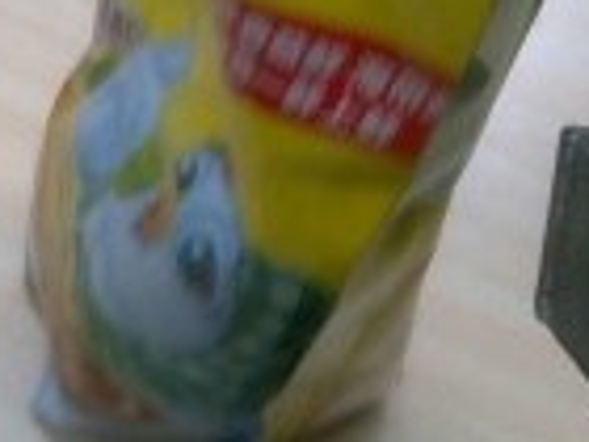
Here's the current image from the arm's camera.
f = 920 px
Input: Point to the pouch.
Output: (x=321, y=10)
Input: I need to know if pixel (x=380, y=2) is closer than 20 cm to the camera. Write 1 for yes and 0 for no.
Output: 1
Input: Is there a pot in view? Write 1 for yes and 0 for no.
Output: 0
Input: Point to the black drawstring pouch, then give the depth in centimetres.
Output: no black drawstring pouch in this image
